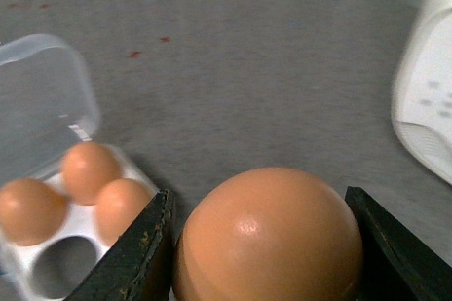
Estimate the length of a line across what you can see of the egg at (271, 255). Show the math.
Real size ≈ 3.9 cm
Endpoints: (175, 255), (362, 255)
Size in pixels = 362 - 175 = 187 px
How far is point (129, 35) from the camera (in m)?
0.510
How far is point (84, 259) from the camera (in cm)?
24.9
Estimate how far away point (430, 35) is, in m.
0.247
